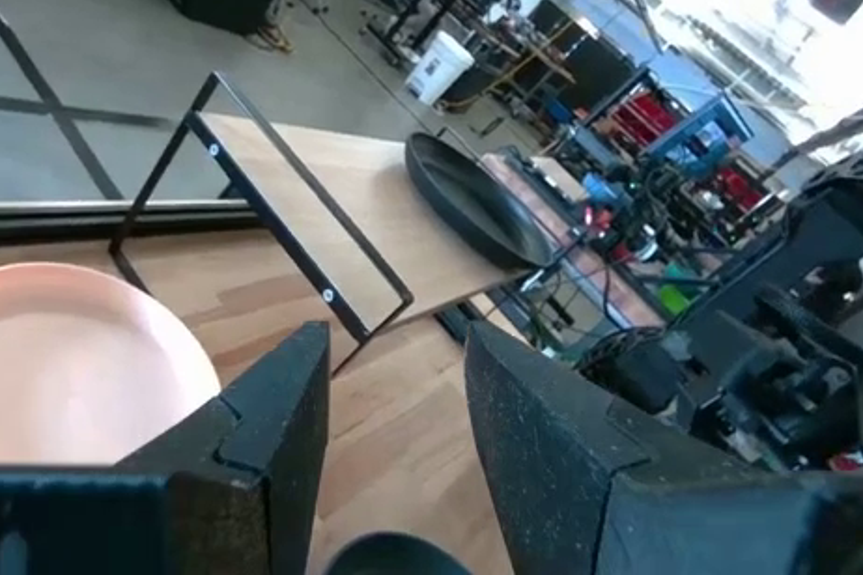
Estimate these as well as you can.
Along the approach axis only, how far from the fingertips to the peach plate @ (58,361)? 0.237 metres
How far do you have to raise or lower the gripper, in its own frame, to point straight at the peach plate @ (58,361)? Down: 0.145 metres
How far should you strafe to line up with the peach plate @ (58,361)? Left: 0.197 metres
